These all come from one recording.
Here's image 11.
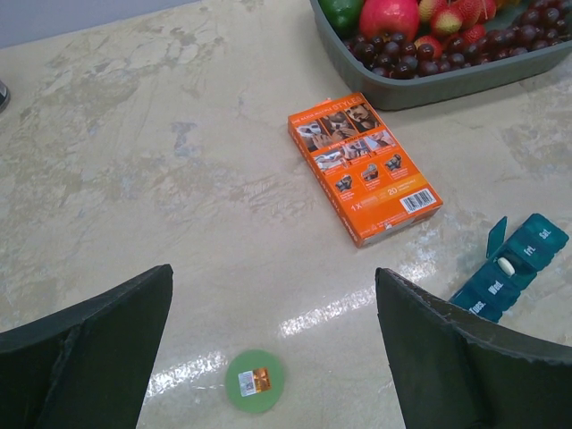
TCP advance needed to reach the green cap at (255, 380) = 1.2 centimeters
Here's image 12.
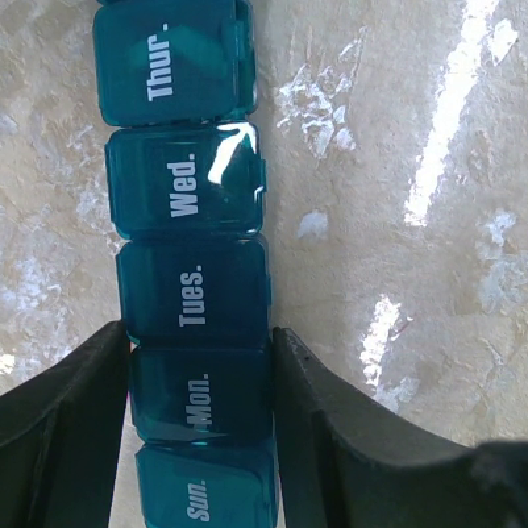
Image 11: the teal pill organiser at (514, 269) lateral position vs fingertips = right 22.2 centimeters
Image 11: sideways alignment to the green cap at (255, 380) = left 2.3 centimeters
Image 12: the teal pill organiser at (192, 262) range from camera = 13.0 centimeters
